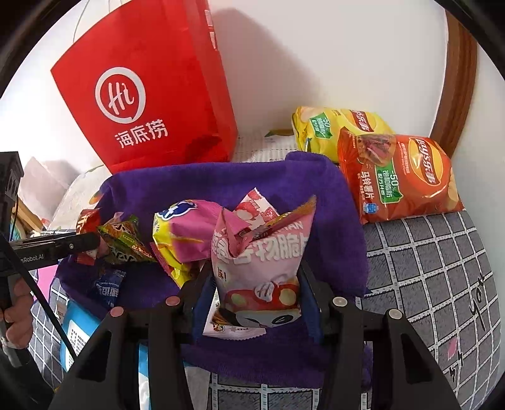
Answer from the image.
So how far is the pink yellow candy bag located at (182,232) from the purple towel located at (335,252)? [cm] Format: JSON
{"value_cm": 12.1}
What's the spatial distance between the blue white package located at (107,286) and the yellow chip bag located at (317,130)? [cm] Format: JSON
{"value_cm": 32.0}
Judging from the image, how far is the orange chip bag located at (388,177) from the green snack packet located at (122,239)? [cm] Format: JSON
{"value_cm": 28.7}
